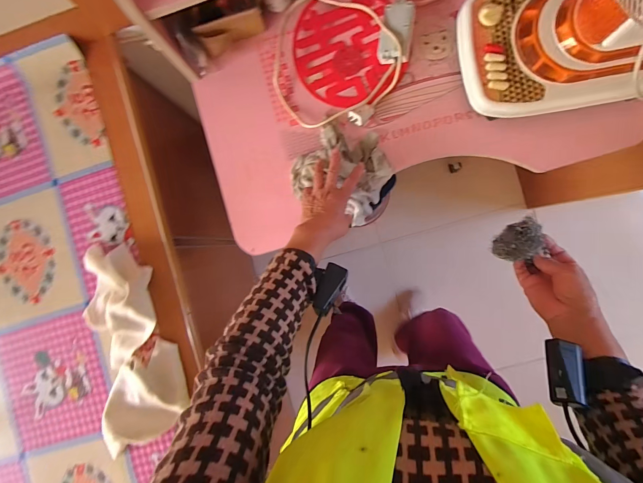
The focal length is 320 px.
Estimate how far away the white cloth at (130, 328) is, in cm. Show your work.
Edge pixels: (119, 245), (149, 442)
True size ≈ 39.5 cm
Apparent size = √((149 - 119)² + (442 - 245)²) = 199 px
Depth = focal length × true size / apparent size = 320 × 39.5 / 199 = 63.5 cm
